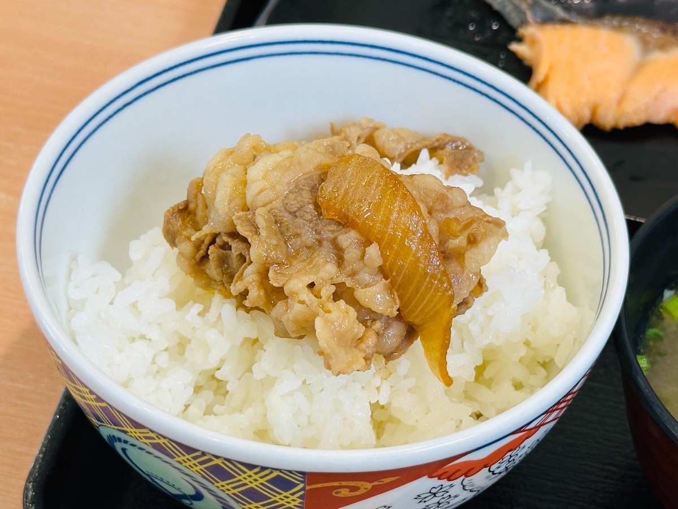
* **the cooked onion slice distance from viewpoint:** 9 inches
